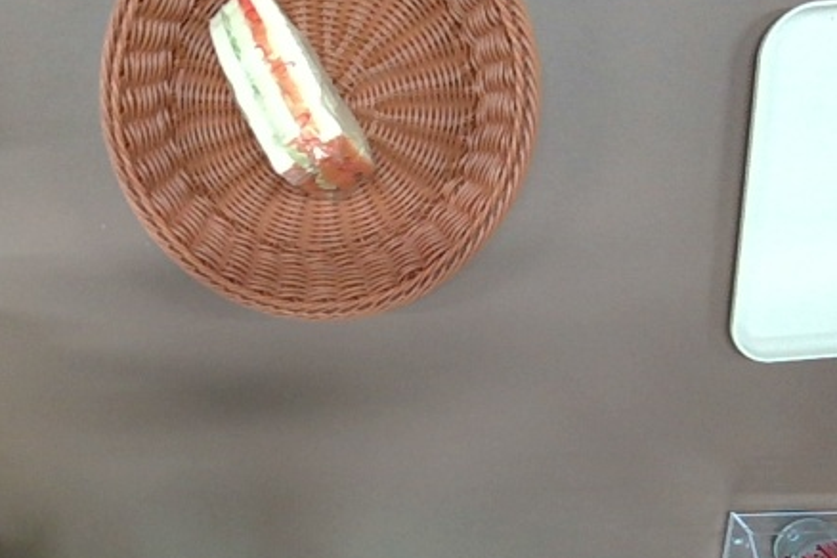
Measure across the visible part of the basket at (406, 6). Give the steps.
Real size: about 29.1 cm
Opposite edges: (102, 101), (537, 101)
Size in the image = 537 - 102 = 435 px
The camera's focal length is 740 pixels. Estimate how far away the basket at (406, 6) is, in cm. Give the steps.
Distance from the camera = focal length * real size / size in the image = 740 * 29.1 / 435 = 49.5 cm
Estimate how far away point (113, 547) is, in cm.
69.0
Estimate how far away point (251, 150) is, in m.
0.546
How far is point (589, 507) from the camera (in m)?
0.659
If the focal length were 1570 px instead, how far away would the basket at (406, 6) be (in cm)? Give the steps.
Distance from the camera = focal length * real size / size in the image = 1570 * 29.1 / 435 = 105.0 cm
